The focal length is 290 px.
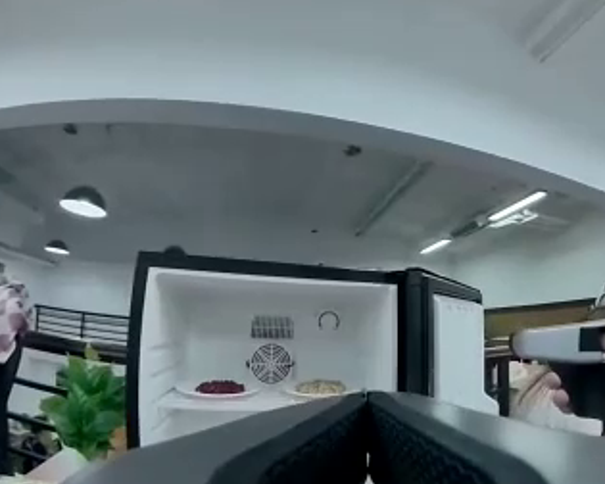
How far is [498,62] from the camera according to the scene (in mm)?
1704

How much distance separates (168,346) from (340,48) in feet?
5.794

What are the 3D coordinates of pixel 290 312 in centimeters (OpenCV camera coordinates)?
(-2.7, 15.0, 61.8)

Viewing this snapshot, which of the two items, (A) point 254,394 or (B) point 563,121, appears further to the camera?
(B) point 563,121

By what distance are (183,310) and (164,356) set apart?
0.117 metres

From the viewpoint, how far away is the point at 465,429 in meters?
0.064

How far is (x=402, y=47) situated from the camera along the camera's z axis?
5.286ft

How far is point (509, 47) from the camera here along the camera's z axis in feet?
5.815

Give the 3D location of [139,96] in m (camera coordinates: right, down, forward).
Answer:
(-0.849, -0.726, 1.355)

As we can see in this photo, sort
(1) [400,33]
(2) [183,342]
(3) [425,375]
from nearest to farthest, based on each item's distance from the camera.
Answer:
(3) [425,375]
(2) [183,342]
(1) [400,33]

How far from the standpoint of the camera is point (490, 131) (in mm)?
1518

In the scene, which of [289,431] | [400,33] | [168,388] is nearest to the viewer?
[289,431]

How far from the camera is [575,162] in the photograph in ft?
5.179

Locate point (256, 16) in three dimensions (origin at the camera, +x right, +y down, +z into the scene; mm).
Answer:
(-336, -1381, 1567)

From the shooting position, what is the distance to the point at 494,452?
0.164 feet

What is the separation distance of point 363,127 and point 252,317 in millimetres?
1193

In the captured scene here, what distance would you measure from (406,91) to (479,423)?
180.7 cm

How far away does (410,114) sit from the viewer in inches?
57.86

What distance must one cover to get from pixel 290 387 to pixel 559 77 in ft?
10.344

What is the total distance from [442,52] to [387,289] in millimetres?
2003

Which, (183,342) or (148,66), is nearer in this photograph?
(183,342)

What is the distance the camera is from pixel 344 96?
4.769ft

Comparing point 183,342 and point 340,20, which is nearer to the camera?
point 183,342
